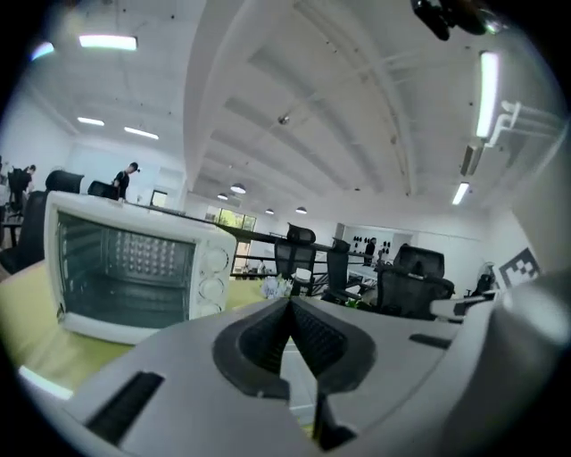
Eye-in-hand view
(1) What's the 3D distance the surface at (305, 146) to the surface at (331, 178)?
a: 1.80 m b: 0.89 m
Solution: a
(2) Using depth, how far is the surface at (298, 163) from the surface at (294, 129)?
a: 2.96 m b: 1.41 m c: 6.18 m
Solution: b
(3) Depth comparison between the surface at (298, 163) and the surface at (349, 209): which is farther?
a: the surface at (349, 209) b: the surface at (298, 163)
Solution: a
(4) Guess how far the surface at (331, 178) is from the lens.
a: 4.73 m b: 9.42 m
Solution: a
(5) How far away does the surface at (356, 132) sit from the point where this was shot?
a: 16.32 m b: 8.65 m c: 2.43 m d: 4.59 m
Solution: c
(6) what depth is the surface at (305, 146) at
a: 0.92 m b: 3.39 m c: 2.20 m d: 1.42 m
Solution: b
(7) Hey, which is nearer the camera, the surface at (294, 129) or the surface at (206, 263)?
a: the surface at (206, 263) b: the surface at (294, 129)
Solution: a
